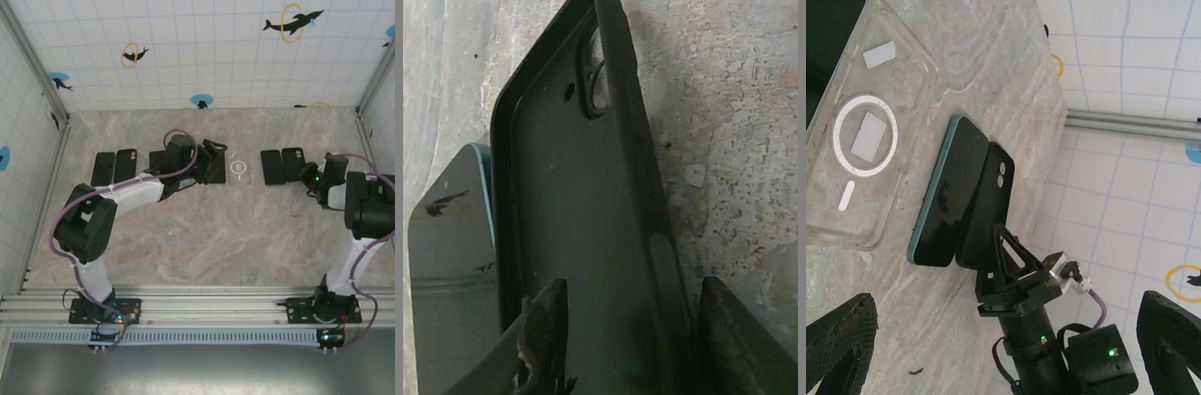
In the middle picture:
Prompt: sideways offset the empty black case located at x=582, y=209 vs gripper
Measure in cm. Number only. Count left as positive.
Response: +1.5

Prompt: Along the gripper's forward direction, how far do the fingertips have left to the phone located at x=453, y=277? Measure in cm. Number only.
Response: 5.6

Prompt: State the lateral offset of the phone located at x=453, y=277 with respect to the gripper tips. Measure in cm. Number only. Count left as positive.
Response: +6.8

Prompt: Still short of the empty black case located at x=582, y=209 after the jaws advance 2 centimeters straight ahead? Reply YES or NO.
Response: YES

